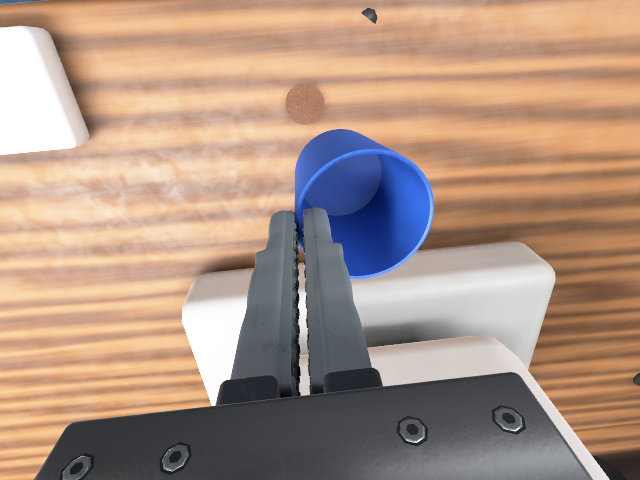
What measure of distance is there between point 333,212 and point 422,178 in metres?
0.085

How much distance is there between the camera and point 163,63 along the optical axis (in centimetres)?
45.7

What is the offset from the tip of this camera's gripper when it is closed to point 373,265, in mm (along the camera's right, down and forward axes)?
(39, 21, 18)

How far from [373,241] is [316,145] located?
64 millimetres

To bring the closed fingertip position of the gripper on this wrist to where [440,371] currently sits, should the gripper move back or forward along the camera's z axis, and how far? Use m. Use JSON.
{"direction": "forward", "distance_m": 0.233}

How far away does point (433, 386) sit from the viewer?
0.198 feet

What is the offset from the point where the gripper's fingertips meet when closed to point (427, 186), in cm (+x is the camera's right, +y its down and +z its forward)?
(6.0, -1.8, -0.8)

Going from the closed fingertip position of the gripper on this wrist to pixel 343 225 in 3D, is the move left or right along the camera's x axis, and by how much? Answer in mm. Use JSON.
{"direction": "right", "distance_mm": 25}

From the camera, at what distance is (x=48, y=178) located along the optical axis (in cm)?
51.7

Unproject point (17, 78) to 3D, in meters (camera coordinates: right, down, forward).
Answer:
(-0.361, -0.193, 0.410)

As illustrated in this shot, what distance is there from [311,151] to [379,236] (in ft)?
0.206

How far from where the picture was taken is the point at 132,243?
57.8 centimetres

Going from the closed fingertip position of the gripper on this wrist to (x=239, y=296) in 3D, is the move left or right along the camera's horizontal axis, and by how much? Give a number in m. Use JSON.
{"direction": "left", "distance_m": 0.114}

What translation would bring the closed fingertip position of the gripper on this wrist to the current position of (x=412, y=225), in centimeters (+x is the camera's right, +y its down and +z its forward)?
(5.9, 0.0, 1.5)

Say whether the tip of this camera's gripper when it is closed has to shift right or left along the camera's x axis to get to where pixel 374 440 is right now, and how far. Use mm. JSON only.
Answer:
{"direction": "right", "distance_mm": 18}

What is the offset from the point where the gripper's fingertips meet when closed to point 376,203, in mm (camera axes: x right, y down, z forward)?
(47, -16, 57)

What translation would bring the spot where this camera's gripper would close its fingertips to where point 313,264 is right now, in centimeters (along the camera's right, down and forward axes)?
(0.7, 1.6, -4.9)

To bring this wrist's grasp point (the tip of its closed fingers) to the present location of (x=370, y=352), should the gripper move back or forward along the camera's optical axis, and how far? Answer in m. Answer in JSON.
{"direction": "forward", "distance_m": 0.272}

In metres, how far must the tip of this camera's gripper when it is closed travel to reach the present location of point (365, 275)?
0.044

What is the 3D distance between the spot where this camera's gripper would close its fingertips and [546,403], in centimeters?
36.4
